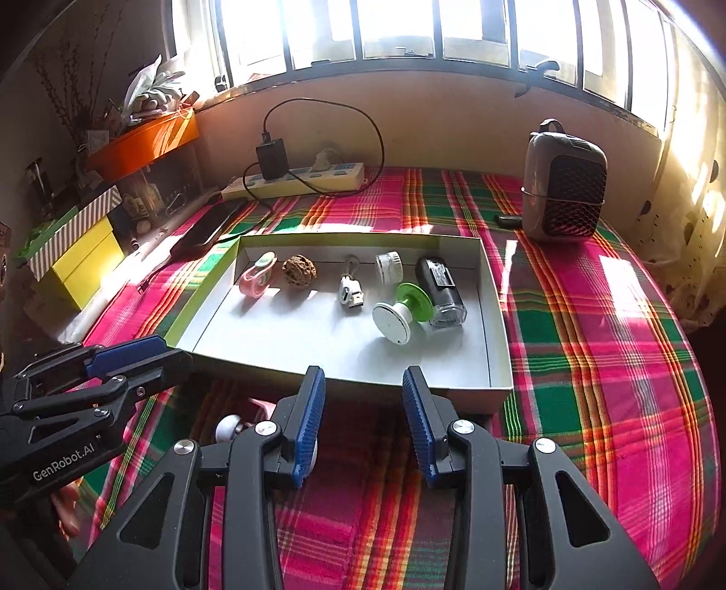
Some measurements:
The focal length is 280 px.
What distance separates the spot at (531, 238) from the camera, in cm? Leave out the unit.

29.0

Which object lies further away from the lens, the spot at (511, 404) or the spot at (522, 476)?

spot at (511, 404)

depth of the spot at (402, 526)
[cm] Leave out the unit.

11.5

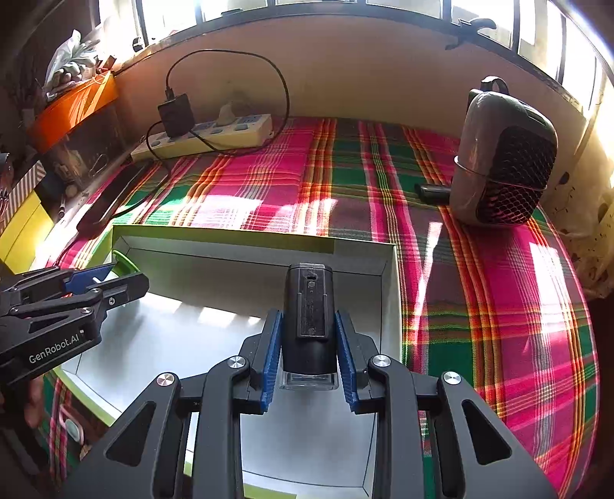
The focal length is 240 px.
What distance separates the spot at (503, 278) from the camera, in cm? Leave out the unit.

15.6

Which object lies further away from the lens, the spot at (240, 166) or the spot at (148, 108)?

spot at (148, 108)

depth of the spot at (388, 166)
[cm] Leave out the unit.

25.9

